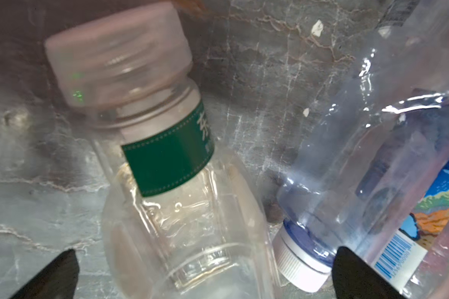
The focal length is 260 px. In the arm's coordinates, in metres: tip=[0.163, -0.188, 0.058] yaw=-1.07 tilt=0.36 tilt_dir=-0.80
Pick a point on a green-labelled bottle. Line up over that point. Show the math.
Green-labelled bottle: at (171, 150)
Going straight down, the gripper lands at: (174, 183)
Offset right in the image ≈ -0.010 m
Offset up in the image ≈ 0.046 m
Image right, in the arm's axes = (cos(yaw), sin(yaw)) = (cos(-1.07), sin(-1.07)) = (0.480, -0.877)
Image up, in the arm's axes = (-sin(yaw), cos(yaw)) = (0.877, 0.480)
Move = offset right * image right + offset up * image up = -0.010 * (0.480, -0.877) + 0.046 * (0.877, 0.480) = (0.036, 0.031) m
Goal = tip + move = (0.163, -0.188) + (0.036, 0.031) = (0.199, -0.157) m
Distance to move = sqrt(0.036^2 + 0.031^2) = 0.048 m
Already lined up (within 0.02 m)? 0.048 >= 0.02, so no
